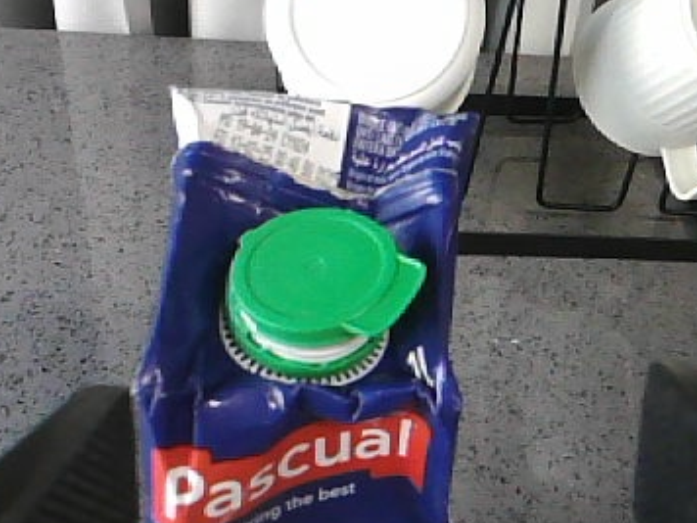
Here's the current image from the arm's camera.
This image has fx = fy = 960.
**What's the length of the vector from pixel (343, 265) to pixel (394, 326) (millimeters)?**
About 15 mm, straight-line.

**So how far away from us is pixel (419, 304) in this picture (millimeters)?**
Around 175 mm.

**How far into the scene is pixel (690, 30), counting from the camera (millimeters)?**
It's about 354 mm away.

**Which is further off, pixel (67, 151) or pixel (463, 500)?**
Probably pixel (67, 151).

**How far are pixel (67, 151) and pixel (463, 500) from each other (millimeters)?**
About 281 mm.

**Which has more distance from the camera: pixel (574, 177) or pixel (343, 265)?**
Pixel (574, 177) sits farther back.

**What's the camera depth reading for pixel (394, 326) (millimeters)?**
The depth is 175 mm.

